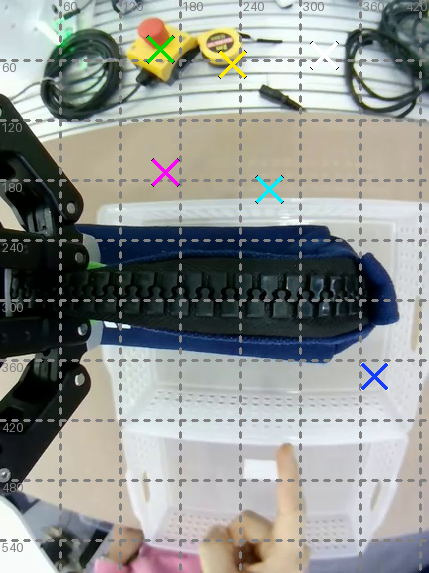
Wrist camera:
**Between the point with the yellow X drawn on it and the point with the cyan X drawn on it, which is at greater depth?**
the point with the yellow X drawn on it

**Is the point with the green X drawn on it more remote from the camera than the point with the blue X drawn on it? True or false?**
true

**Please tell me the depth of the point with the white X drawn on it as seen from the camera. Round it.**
0.39 m

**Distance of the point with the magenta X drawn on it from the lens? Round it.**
0.32 m

